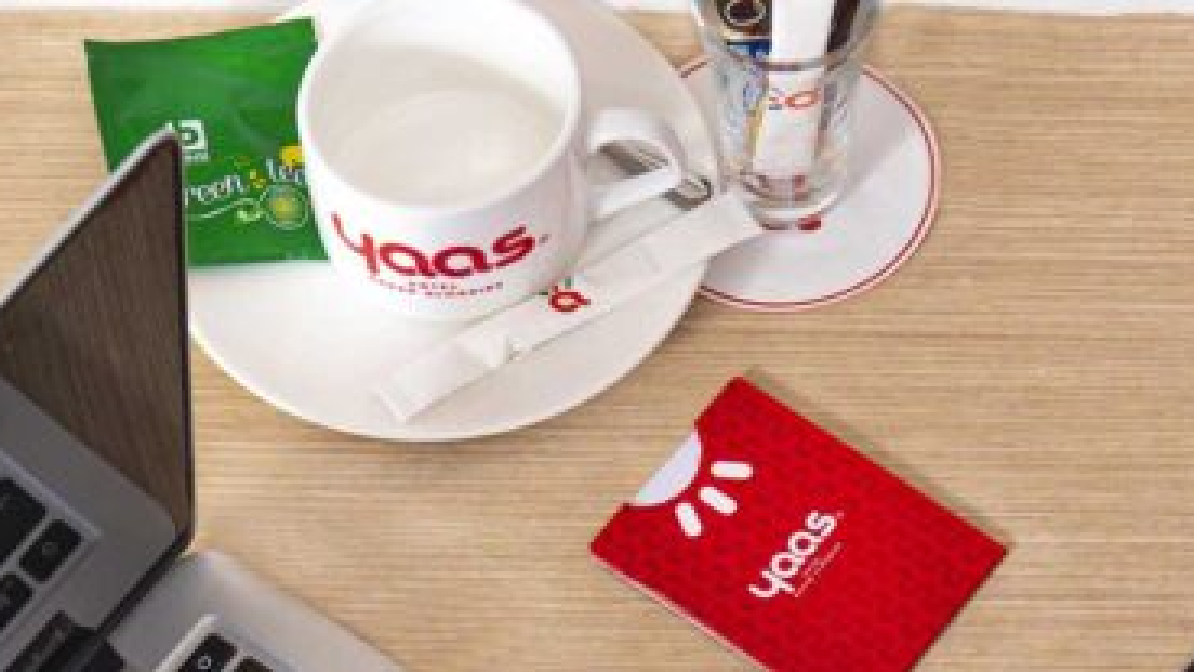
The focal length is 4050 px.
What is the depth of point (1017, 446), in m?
1.11
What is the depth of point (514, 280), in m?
1.10
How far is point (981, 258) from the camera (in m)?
1.13
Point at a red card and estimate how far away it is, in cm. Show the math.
Location: (799, 550)
Edge pixels: (647, 482), (949, 621)
Size in pixels = sqrt((949 - 647)^2 + (621 - 482)^2) = 332 px
Real size: about 9.0 cm
Distance = focal length * real size / size in pixels = 4050 * 9.0 / 332 = 109.8 cm
